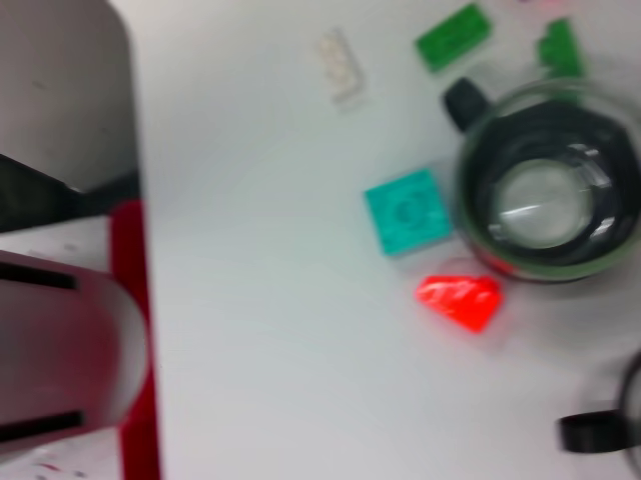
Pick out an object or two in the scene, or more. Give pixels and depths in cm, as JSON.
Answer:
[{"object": "teal block", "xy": [408, 210], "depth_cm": 28.0}]

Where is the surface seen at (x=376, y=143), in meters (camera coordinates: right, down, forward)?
(0.024, -0.048, 0.293)

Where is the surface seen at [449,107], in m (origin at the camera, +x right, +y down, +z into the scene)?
(0.056, -0.061, 0.276)

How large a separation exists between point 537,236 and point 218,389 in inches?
6.41

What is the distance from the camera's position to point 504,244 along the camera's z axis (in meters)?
0.27

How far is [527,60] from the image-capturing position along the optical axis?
0.29 m

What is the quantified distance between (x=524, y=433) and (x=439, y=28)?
190mm

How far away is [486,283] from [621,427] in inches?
2.99

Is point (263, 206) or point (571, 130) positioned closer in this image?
point (571, 130)

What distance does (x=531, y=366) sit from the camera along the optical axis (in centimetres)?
26.5

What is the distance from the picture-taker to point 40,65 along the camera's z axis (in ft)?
2.74

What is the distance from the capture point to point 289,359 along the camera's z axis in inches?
11.20

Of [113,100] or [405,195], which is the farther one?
[113,100]

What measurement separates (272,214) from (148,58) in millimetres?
112

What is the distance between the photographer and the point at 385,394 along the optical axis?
10.79 inches

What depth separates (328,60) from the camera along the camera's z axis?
11.98 inches

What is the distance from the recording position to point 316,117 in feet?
0.99

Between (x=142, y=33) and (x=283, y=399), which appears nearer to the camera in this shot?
(x=283, y=399)
